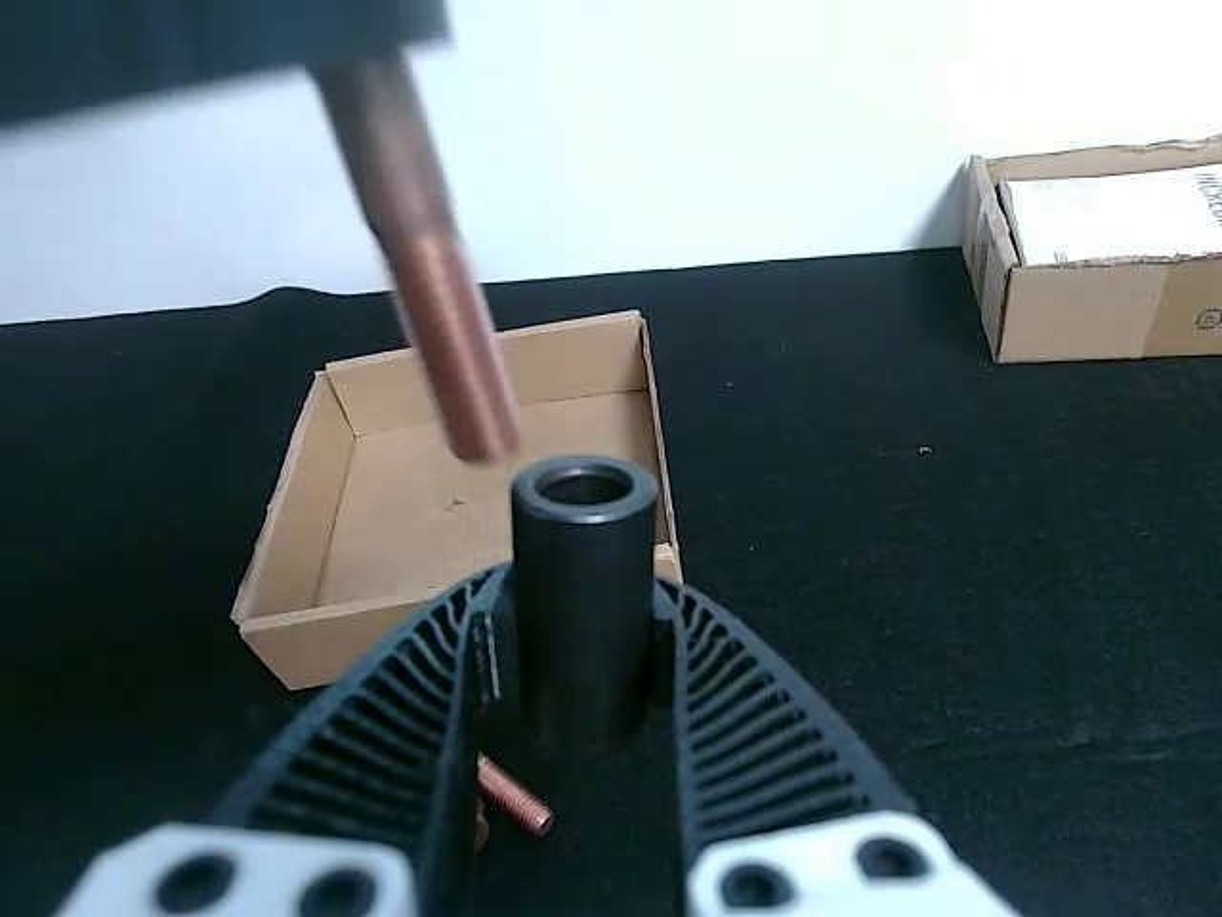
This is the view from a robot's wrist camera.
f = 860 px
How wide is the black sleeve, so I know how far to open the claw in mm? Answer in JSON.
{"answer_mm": 18}

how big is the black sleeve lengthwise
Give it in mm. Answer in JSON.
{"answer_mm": 40}

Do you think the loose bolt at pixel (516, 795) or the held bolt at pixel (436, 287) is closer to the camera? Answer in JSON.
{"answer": "held bolt"}

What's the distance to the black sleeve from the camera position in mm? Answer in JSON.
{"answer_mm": 109}

